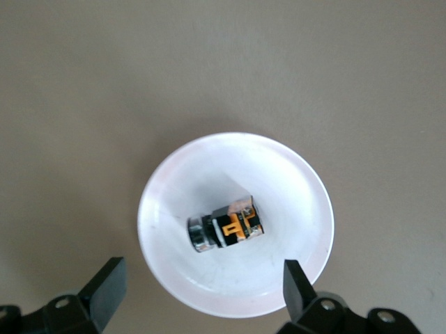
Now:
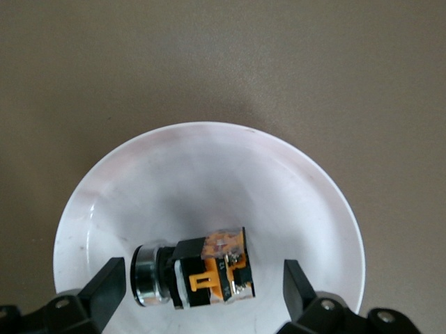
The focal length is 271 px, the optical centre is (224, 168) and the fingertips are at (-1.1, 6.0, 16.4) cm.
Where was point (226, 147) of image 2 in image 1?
[231, 147]
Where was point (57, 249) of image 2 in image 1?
[140, 228]
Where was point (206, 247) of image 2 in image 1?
[229, 210]
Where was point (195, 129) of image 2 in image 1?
[210, 139]
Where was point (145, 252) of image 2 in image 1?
[193, 221]
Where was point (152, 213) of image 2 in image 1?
[192, 197]
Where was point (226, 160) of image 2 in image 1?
[233, 155]
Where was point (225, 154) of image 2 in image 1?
[231, 151]
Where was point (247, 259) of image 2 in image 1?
[255, 211]
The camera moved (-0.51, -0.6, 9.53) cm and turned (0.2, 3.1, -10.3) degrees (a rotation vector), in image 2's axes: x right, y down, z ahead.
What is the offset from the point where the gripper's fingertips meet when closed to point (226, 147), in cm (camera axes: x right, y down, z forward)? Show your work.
Match in image 1: (231, 147)
Lens distortion: small
With the camera's turn undone = (231, 147) rotated by (-0.2, -3.1, 10.3) degrees = (220, 148)
Disparity in x = 220 − 226 = -6 px, too small to triangulate
Estimated depth ≈ 16.0 cm
Right of the camera = (x − centre x) × depth / focal length = (226 − 224) × 16.0 / 271 = 0.1 cm
Down from the camera = (y − centre y) × depth / focal length = (147 − 168) × 16.0 / 271 = -1.2 cm
Offset = (right, down, depth) − fingertips = (0.1, -1.2, 16.0) − (-1.1, 6.0, 16.4) = (1.2, -7.2, -0.4) cm
Between the fingers? no
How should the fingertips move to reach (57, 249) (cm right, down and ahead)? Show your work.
Match in image 1: (140, 228)
Lens distortion: small
With the camera's turn undone = (140, 228) rotated by (-0.2, -3.1, 10.3) degrees = (114, 213)
Disparity in x = 114 − 57 = 57 px
Pixels from centre = 114 − 224 = -110 px
Depth = (focal length × move right − pixels from centre × move ahead) / disparity = (271 × (-0.51) − (-110) × 9.53) / 57 = (-138.21 − (-1048.3)) / 57 = 910.09 / 57 = 16.0 cm
Right of the camera ≈ -10.0 cm
Down from the camera ≈ 4.9 cm
Offset = (right, down, depth) − fingertips = (-10.0, 4.9, 16.0) − (-1.1, 6.0, 16.4) = (-8.9, -1.1, -0.4) cm
Between the fingers? no
